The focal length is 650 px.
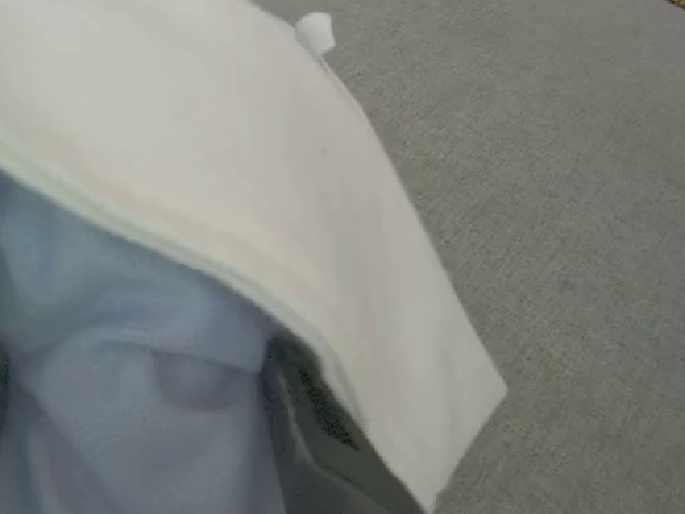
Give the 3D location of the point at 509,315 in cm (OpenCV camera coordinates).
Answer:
(4.9, 1.9, 21.8)

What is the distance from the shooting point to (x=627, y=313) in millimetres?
245

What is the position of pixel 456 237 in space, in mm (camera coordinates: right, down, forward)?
(37, -6, 236)

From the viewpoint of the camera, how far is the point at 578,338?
226mm

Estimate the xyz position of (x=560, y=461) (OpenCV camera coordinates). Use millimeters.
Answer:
(57, 55, 188)

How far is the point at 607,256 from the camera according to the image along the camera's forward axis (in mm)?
263

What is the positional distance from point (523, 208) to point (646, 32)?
23.2 centimetres

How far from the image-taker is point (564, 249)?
0.837 ft

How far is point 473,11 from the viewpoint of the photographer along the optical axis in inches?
14.81

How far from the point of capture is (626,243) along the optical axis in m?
0.274

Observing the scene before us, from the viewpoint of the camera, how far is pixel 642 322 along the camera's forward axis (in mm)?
246

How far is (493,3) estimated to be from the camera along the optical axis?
39.3cm

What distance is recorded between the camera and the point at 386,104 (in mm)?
282
